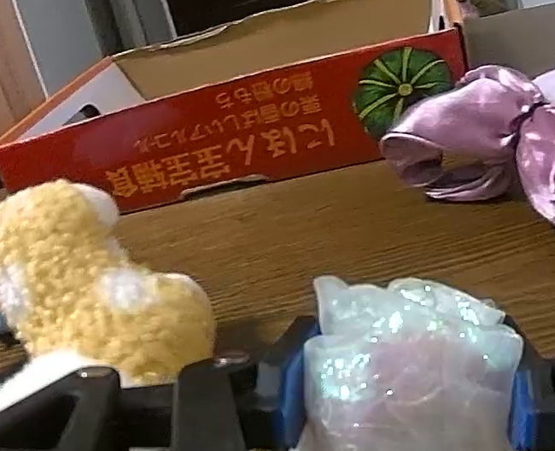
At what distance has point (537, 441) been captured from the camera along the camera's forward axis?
89mm

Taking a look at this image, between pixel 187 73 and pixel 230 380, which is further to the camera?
pixel 187 73

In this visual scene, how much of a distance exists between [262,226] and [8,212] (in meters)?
0.167

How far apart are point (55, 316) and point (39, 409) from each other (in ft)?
0.400

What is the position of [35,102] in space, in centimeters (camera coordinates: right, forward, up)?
(-27.0, 65.5, 12.8)

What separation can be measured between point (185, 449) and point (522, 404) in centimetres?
5.3

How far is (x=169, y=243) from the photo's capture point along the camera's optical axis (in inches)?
14.60

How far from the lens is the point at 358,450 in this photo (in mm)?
104

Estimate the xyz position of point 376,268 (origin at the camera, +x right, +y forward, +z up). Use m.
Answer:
(0.044, 0.282, -0.019)

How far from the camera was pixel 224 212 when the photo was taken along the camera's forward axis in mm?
382

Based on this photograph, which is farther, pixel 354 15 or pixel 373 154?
pixel 354 15

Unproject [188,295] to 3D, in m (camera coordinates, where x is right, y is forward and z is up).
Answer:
(-0.031, 0.219, -0.024)

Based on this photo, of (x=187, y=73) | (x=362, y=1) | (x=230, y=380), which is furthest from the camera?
(x=187, y=73)

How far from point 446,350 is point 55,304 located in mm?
140

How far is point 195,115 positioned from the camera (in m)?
0.378

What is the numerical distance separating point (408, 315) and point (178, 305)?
4.51 inches

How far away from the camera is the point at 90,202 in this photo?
8.44 inches

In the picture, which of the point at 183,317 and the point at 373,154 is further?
the point at 373,154

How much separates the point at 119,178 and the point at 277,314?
18.3 centimetres

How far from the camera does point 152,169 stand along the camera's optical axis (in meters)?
0.404

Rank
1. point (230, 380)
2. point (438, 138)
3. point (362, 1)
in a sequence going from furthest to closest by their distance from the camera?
point (362, 1) > point (438, 138) > point (230, 380)

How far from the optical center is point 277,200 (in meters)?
0.375

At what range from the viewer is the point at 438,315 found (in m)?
0.113
